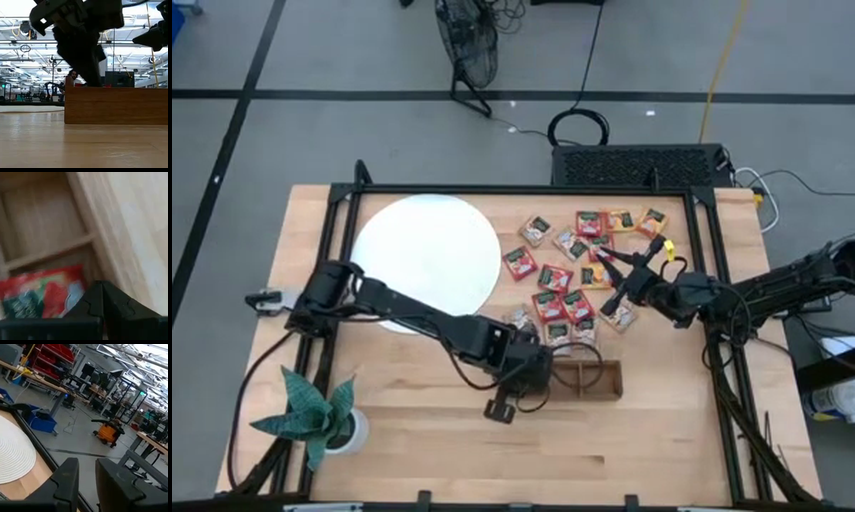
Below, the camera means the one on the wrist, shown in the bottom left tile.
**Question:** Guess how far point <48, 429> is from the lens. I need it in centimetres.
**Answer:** 296.5

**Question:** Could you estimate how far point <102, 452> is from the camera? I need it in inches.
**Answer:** 141.2

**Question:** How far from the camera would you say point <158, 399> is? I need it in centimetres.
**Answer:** 492.8

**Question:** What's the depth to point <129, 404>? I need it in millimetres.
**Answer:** 5130

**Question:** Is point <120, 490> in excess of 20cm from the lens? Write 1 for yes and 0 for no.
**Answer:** 0

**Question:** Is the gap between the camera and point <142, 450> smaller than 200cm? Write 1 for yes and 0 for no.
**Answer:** 0

